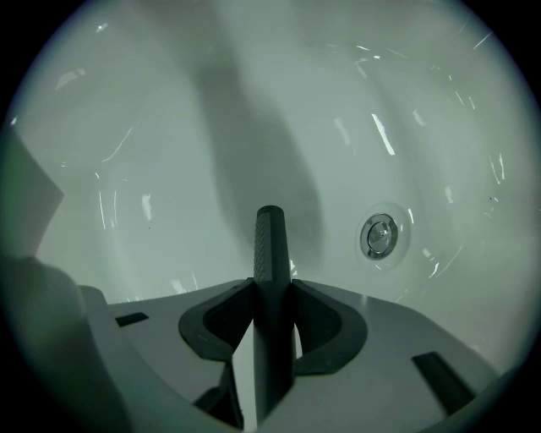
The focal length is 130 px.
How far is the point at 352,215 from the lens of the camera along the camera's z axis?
14.6cm

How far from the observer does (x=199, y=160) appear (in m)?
0.147

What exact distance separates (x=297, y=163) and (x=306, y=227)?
0.076 m

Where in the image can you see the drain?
(378,236)

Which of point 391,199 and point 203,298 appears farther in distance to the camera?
point 391,199

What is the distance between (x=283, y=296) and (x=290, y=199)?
0.332 ft

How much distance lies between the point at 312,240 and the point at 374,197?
0.337 ft

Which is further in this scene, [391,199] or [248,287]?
[391,199]

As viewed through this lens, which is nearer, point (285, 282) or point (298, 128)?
point (285, 282)

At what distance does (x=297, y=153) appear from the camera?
0.139m

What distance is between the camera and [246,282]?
0.097 m

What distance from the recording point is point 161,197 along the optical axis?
0.153 metres

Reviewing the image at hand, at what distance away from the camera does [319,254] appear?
0.501 feet

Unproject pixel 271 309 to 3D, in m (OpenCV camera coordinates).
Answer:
(-0.001, 0.073, 0.090)

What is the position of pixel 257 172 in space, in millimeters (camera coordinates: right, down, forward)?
(-18, -53, 145)

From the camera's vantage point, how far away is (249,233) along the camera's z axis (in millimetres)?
152

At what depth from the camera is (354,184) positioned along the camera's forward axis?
141 millimetres

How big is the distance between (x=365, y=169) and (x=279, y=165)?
0.111m
